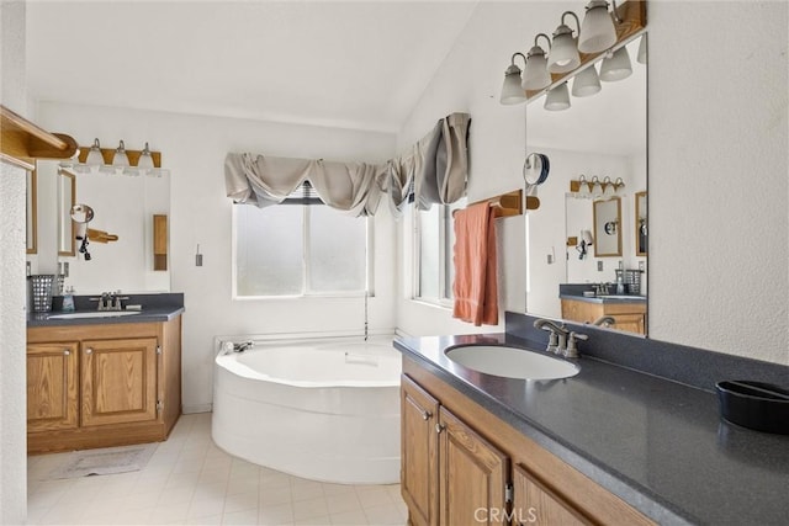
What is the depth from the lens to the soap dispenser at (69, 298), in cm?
311.1
